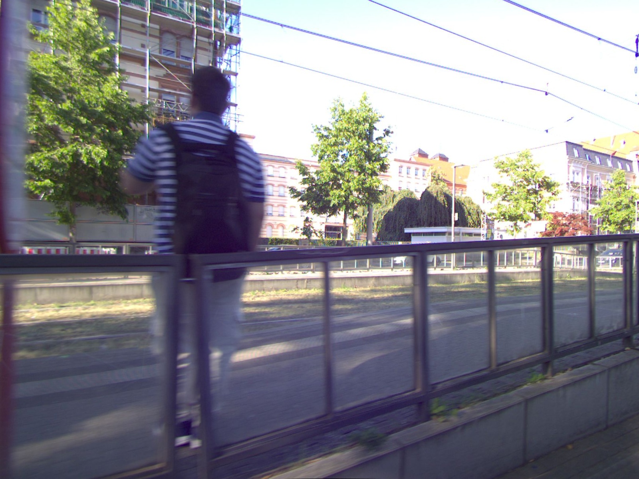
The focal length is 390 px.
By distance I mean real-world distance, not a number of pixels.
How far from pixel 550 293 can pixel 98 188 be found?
20.4 m

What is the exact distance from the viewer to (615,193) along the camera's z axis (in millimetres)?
45399

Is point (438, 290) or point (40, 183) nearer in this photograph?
point (438, 290)

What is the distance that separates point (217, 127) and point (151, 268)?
715 mm

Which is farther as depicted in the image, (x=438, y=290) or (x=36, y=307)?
(x=438, y=290)

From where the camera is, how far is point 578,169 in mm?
63249

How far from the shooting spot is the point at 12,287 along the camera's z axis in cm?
830

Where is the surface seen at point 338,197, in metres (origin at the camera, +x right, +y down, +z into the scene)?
(1.22, -2.50, 24.60)

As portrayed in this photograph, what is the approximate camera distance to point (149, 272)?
1.49 meters

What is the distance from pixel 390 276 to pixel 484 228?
118 feet

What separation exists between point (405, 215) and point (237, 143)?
4835 cm

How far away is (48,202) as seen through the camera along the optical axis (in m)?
20.8

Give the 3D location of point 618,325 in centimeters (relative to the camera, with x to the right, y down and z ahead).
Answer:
(261, 72, 333)

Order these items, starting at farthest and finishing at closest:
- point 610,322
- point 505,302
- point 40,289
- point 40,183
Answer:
point 40,183
point 40,289
point 505,302
point 610,322

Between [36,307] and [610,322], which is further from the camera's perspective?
[36,307]

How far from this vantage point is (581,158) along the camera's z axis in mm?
63112

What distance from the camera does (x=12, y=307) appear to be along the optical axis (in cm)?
764

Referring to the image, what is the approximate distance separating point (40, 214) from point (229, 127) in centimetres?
2346

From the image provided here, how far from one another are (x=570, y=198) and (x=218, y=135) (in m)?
73.6

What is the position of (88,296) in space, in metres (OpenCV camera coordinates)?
(-5.12, 1.23, 8.92)

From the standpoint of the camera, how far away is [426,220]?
54.3 m

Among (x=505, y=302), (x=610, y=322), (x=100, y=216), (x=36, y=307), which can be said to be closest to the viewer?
(x=610, y=322)

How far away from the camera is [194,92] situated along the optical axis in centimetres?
176
